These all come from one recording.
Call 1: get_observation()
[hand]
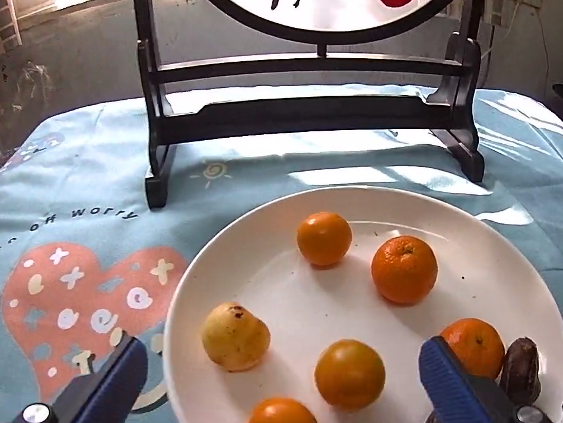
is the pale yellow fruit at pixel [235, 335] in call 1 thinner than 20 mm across nope
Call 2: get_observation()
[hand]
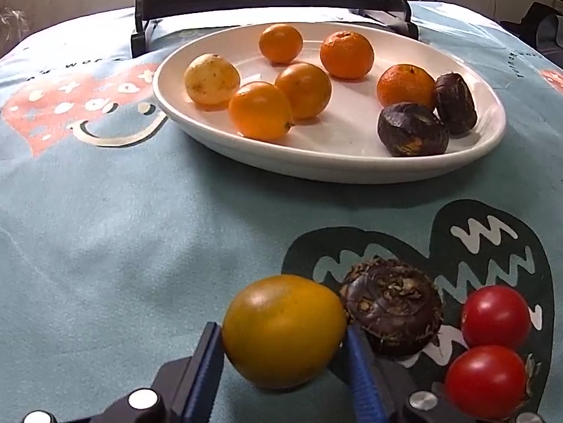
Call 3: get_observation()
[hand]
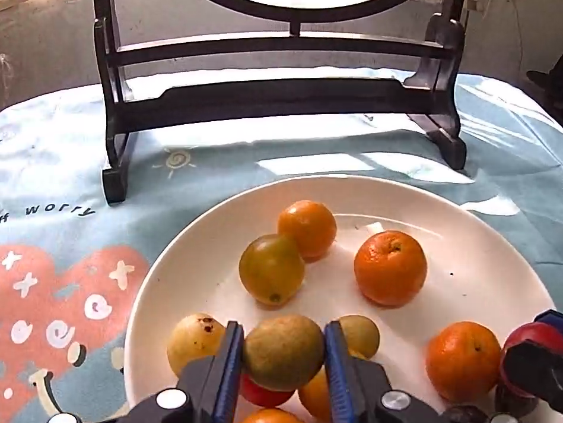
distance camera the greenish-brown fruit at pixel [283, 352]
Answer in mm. approx. 105 mm
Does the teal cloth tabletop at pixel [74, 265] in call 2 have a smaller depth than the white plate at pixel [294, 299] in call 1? yep
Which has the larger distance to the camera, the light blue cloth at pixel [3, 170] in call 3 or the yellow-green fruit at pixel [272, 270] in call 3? the light blue cloth
